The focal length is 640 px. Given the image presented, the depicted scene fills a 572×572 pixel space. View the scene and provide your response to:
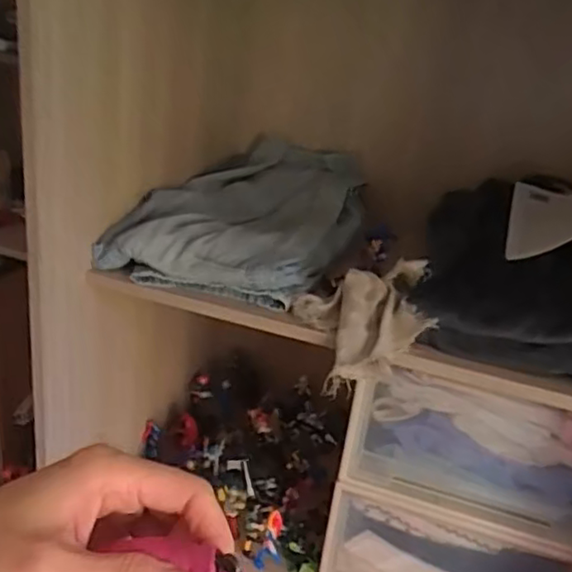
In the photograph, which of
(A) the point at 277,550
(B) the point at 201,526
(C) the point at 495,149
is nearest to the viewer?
(B) the point at 201,526

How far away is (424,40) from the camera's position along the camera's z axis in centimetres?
122.4

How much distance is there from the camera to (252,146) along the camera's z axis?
1210 millimetres

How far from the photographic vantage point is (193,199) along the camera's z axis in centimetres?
100.4

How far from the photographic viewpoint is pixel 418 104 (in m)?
1.445

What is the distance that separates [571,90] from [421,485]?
3.095ft

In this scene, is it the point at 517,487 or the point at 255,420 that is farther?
the point at 255,420

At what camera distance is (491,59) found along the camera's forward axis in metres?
1.301

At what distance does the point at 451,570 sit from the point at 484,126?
39.01 inches

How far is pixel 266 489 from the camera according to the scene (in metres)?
1.066

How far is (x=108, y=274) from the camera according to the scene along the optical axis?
2.836ft

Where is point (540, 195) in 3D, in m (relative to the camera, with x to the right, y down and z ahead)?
(0.403, -0.143, 1.038)

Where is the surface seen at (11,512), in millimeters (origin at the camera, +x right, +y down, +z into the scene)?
(-110, 91, 253)

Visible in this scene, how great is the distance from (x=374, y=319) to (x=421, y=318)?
58 mm

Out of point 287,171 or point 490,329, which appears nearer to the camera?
point 490,329

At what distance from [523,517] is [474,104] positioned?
92.0 centimetres

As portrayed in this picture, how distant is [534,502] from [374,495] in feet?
0.680

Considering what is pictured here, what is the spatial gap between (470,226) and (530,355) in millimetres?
246

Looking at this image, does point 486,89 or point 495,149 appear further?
point 495,149

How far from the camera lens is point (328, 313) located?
0.803 metres

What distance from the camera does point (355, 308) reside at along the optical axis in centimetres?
78.0

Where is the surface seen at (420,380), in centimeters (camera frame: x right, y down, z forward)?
(17.0, 12.0, 81.9)

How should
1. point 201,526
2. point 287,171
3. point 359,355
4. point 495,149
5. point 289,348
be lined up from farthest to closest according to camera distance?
point 495,149
point 289,348
point 287,171
point 359,355
point 201,526
